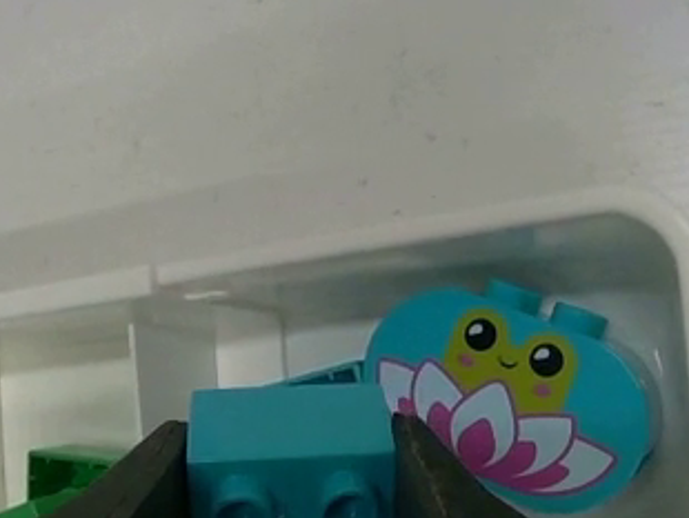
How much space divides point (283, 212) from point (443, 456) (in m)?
0.14

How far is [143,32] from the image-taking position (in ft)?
0.91

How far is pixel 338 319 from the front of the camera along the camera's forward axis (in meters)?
0.23

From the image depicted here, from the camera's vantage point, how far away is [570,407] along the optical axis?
0.589 feet

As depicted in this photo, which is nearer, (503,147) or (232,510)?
(232,510)

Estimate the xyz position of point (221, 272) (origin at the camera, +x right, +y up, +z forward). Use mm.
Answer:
(-26, -3, 188)

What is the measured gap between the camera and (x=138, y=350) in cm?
21.7

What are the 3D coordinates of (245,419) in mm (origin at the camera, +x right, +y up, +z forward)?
(-16, -25, 137)

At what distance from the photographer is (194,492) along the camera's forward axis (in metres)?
0.13

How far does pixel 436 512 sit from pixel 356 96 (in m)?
0.16

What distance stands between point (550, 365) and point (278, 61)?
124 mm

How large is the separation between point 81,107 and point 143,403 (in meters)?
0.12

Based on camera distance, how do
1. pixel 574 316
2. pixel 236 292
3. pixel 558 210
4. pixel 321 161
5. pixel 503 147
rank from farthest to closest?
pixel 321 161 > pixel 503 147 > pixel 236 292 > pixel 574 316 > pixel 558 210

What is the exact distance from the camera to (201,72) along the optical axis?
26.7 centimetres

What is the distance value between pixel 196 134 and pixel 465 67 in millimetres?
84

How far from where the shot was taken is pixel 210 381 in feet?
0.80

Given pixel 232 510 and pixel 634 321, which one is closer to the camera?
pixel 232 510

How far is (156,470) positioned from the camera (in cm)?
11.6

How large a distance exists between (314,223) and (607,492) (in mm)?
109

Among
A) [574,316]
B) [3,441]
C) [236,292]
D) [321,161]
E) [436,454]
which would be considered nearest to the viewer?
[436,454]

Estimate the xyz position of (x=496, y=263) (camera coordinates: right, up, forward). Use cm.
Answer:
(3.2, -0.1, 18.6)

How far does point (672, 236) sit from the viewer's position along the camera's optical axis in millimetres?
150

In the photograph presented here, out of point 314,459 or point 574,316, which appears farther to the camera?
point 574,316
